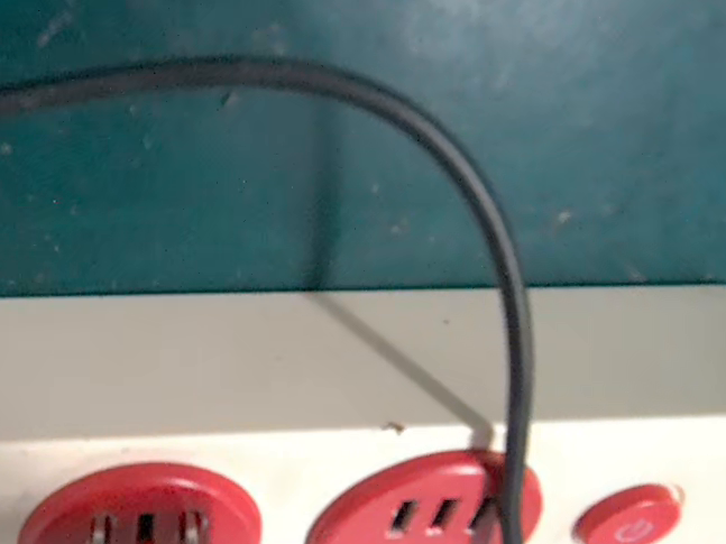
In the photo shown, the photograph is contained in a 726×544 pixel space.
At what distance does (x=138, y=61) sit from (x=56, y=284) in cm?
3.3

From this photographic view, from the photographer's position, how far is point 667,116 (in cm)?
12.3

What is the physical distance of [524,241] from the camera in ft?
0.422

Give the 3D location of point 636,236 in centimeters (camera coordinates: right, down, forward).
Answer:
(4.0, -0.4, 13.6)

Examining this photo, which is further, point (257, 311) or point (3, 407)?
point (257, 311)

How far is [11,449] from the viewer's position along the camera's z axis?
0.085 metres

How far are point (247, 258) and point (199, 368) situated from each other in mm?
18

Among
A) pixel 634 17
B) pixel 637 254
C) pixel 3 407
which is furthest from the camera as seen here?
pixel 637 254

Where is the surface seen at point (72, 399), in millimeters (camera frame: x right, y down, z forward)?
(-37, 15, 92)

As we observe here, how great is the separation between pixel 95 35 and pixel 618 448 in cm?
8.9

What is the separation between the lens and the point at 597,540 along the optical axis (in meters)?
0.132

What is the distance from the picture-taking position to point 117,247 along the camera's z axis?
0.104 meters

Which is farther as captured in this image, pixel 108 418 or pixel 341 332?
pixel 341 332

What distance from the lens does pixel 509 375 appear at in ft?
0.355

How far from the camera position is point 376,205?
115 millimetres

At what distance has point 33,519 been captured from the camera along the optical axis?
3.62 inches

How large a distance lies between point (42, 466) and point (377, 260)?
0.058 metres
